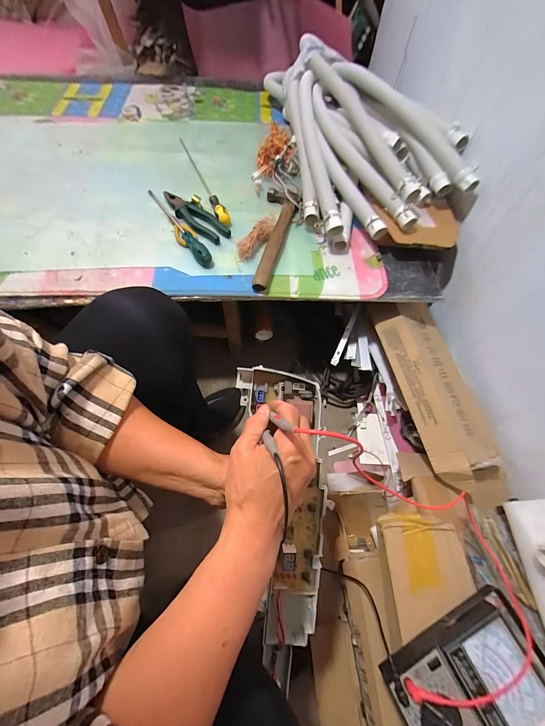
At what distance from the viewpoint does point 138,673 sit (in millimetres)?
196

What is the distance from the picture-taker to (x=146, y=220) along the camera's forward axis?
0.641 metres

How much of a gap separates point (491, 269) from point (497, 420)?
308 mm

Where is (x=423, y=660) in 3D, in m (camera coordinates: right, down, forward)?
(0.180, 0.353, 0.344)

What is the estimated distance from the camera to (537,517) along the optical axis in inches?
17.68

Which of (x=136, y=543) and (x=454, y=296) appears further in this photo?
(x=454, y=296)

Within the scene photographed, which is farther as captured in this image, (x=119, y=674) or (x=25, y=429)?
(x=25, y=429)

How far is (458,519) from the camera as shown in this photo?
0.520 meters

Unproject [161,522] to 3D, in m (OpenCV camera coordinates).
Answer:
(-0.241, 0.348, 0.631)

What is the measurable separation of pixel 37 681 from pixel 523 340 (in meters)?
0.741

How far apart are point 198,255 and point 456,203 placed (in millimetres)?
585

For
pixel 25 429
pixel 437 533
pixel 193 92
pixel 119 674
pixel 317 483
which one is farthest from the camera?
pixel 193 92

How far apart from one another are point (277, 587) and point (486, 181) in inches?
32.36

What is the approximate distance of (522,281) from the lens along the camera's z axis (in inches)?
21.13

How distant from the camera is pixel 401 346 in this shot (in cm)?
62.8

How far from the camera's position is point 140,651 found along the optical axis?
205mm

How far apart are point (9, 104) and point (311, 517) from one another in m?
1.290

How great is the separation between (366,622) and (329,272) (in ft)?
2.021

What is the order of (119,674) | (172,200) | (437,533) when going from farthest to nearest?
1. (172,200)
2. (437,533)
3. (119,674)

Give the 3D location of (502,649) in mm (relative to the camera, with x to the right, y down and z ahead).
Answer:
(272, 339, 343)

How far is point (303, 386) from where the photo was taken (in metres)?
0.388

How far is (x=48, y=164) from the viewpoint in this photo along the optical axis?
0.713 meters

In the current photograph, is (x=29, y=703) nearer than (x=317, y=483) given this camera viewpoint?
Yes
